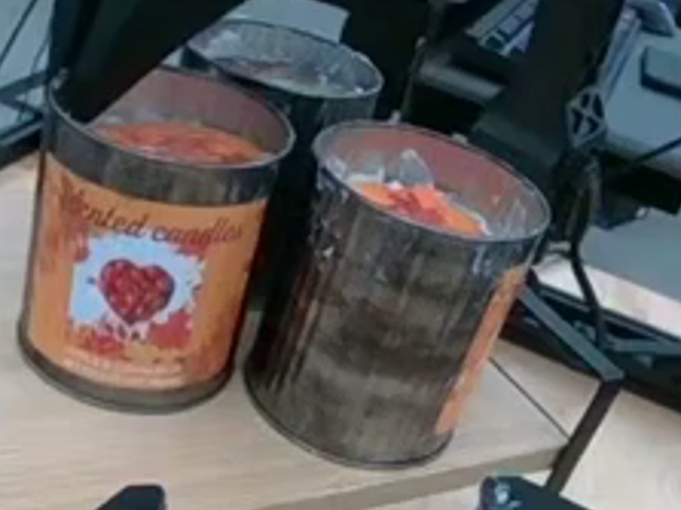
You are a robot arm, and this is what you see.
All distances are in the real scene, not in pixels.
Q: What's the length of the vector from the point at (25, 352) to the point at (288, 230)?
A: 0.095 m
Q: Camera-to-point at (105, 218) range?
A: 0.279 m
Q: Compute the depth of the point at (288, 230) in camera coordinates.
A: 0.321 m
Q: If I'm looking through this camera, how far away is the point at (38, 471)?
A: 0.275 m
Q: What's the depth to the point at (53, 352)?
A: 0.306 m
